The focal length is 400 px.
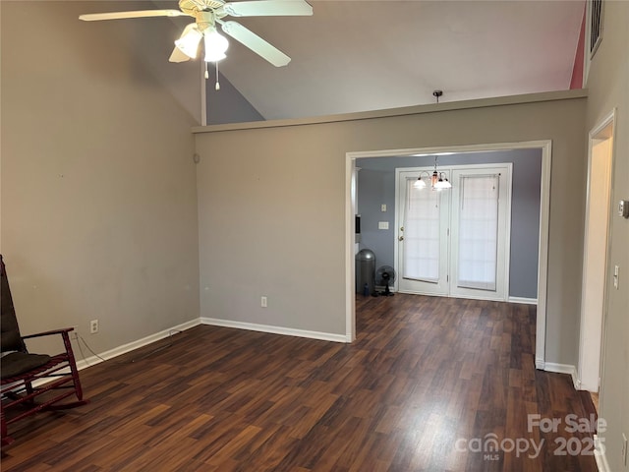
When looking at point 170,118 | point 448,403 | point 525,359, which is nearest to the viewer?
point 448,403

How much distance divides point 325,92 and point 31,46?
352 cm

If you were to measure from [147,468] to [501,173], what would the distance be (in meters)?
5.75

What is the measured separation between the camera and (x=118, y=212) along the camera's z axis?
3969 millimetres

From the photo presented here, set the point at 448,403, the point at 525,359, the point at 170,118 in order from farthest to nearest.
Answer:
the point at 170,118
the point at 525,359
the point at 448,403

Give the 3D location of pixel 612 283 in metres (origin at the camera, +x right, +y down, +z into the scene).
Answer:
(1.60, 0.26, 2.13)

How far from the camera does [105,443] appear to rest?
2.50 meters

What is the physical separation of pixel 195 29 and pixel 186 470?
2547mm

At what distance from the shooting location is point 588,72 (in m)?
3.26

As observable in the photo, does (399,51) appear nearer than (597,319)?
No

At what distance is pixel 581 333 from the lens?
3.21 metres

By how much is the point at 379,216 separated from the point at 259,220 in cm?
285

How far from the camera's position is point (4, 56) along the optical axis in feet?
9.82

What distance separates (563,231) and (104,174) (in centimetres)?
423

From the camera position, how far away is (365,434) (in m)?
2.60

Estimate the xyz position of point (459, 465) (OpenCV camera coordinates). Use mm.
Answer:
(833, 1319, 2279)

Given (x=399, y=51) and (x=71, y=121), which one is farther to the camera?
(x=399, y=51)

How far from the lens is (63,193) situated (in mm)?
3449

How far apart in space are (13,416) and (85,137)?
2.33 meters

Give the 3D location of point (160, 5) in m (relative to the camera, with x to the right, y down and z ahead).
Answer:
(-1.73, -2.59, 4.46)

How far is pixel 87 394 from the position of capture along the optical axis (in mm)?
3148

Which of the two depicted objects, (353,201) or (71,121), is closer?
(71,121)

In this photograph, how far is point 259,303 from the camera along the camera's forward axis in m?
4.76
